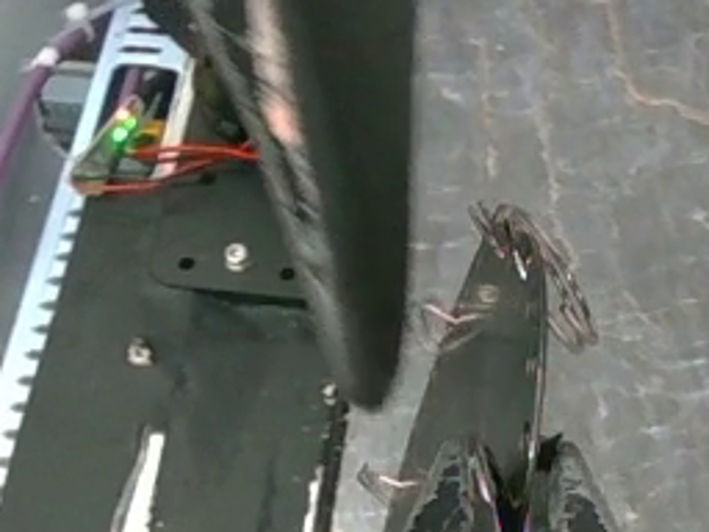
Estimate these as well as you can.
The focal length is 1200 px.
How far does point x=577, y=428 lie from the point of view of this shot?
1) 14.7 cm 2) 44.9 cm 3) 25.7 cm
2
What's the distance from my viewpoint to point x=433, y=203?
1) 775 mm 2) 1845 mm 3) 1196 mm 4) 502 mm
4
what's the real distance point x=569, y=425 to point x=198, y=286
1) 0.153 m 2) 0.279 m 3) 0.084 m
1
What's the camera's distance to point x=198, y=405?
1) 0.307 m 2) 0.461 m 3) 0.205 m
2
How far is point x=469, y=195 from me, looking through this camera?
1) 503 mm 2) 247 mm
1
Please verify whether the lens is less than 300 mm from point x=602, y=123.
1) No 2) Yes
1
